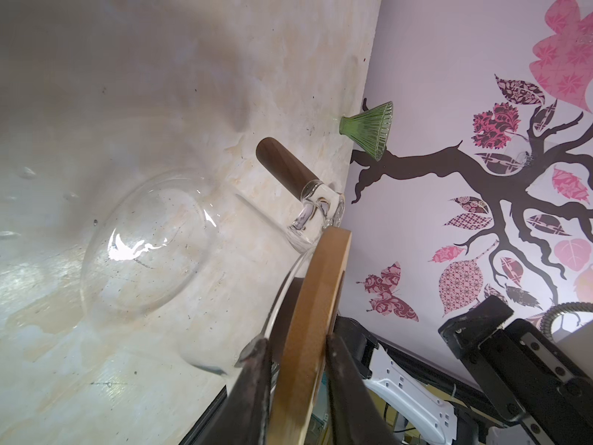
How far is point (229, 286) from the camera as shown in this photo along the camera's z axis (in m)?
0.270

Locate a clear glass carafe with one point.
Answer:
(145,247)

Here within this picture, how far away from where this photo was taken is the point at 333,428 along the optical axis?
0.247 ft

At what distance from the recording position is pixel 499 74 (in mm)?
480

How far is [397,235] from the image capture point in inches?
26.40

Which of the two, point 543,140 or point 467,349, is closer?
point 467,349

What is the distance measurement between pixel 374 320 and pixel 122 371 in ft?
2.395

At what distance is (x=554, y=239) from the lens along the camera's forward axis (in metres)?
0.520

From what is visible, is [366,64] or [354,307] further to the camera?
[354,307]

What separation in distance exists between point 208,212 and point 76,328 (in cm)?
10.6

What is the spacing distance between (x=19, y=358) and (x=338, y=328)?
38.9cm

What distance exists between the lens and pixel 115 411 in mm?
183

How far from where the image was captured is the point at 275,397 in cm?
8.1

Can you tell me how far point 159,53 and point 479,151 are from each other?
0.619m

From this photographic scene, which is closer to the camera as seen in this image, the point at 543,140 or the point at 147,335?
the point at 147,335

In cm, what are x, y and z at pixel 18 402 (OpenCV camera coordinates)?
(-13.9, 8.4, 12.8)

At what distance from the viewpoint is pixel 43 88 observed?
0.332ft

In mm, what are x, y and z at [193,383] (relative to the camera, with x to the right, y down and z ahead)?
(-107, 155, 263)
